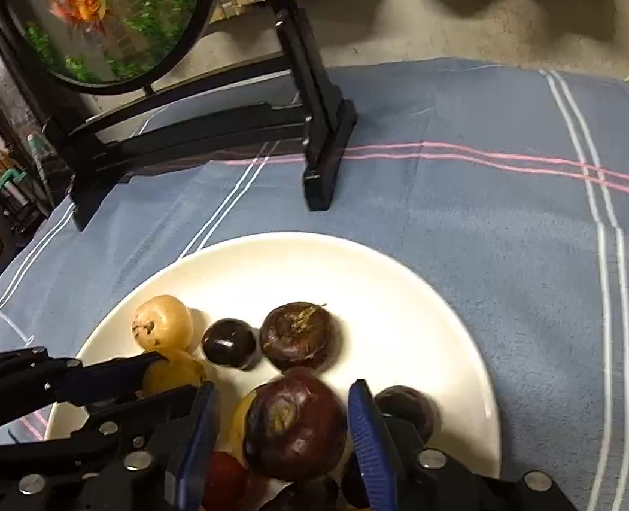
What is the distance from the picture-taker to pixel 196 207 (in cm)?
34.6

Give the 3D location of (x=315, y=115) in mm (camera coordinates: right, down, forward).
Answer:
(2, -115, 287)

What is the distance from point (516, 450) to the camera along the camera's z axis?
130mm

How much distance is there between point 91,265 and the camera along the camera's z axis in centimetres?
34.0

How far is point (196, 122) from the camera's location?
0.354 meters

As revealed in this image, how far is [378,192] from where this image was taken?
0.900ft

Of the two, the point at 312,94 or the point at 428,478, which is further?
the point at 312,94

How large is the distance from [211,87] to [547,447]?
363 mm

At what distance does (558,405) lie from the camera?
0.440 ft

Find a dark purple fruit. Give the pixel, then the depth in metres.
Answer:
(295,424), 0.112 metres

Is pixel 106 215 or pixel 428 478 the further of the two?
pixel 106 215

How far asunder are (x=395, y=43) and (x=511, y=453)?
92.6 centimetres

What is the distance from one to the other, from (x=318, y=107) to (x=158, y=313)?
0.676 feet

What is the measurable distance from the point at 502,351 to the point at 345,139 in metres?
0.237

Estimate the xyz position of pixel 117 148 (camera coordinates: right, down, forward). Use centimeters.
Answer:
(-25.1, -14.7, 41.6)

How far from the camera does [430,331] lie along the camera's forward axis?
165 millimetres

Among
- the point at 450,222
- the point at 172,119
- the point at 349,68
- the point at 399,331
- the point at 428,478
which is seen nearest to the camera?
the point at 428,478

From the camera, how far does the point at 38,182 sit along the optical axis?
1.438m
